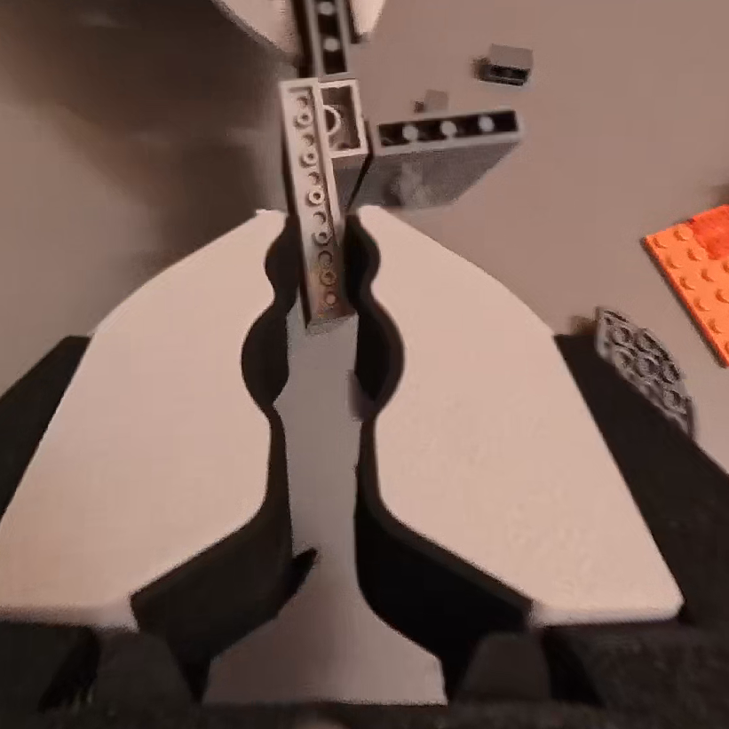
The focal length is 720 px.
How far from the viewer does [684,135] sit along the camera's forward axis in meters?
0.258

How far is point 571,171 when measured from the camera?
0.251 meters

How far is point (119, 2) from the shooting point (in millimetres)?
270

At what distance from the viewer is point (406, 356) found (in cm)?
9.3

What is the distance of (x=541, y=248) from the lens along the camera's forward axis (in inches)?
9.49

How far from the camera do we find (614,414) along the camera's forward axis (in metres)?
0.087
